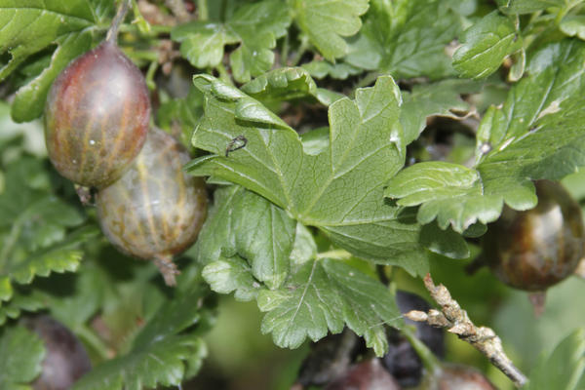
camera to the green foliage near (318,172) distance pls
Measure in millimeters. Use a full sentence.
The green foliage near (318,172) lies at roughly 146 mm from the camera.

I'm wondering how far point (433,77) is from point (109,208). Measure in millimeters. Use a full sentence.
Taking depth into account, point (109,208) and point (433,77) are 58 mm apart.

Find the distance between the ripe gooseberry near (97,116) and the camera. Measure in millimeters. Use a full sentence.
Relative to the camera, the ripe gooseberry near (97,116) sits at a depth of 148 mm.

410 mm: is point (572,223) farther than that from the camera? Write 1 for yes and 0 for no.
0

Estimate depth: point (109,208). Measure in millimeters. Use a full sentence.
Measured from the camera, point (109,208) is 160 mm away.

